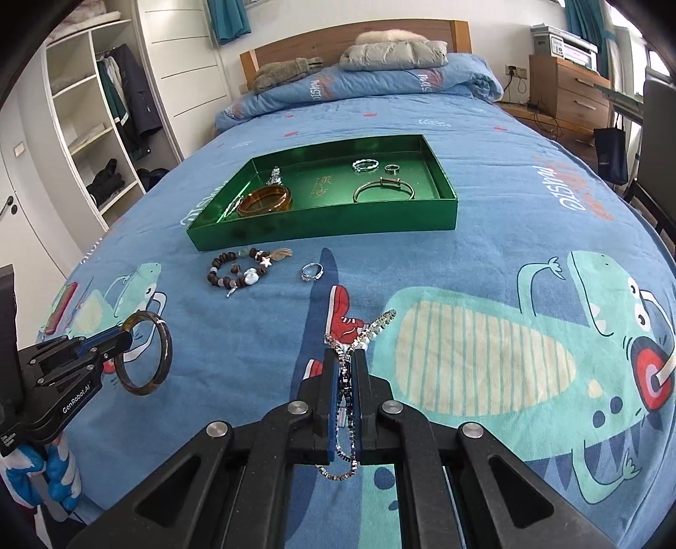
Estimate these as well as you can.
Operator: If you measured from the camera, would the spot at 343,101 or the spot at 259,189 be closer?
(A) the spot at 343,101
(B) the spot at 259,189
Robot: B
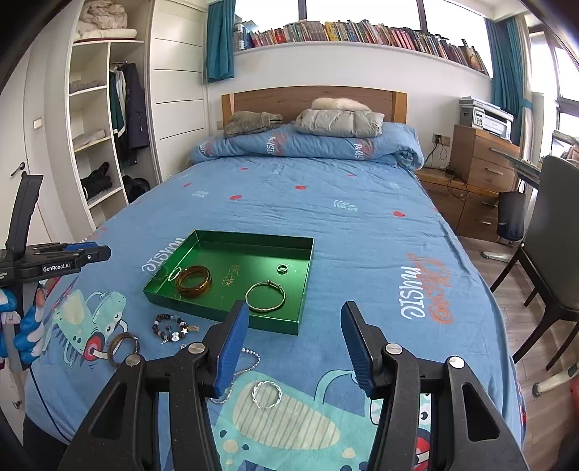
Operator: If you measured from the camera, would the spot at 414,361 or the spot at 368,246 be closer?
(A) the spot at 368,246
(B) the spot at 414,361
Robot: B
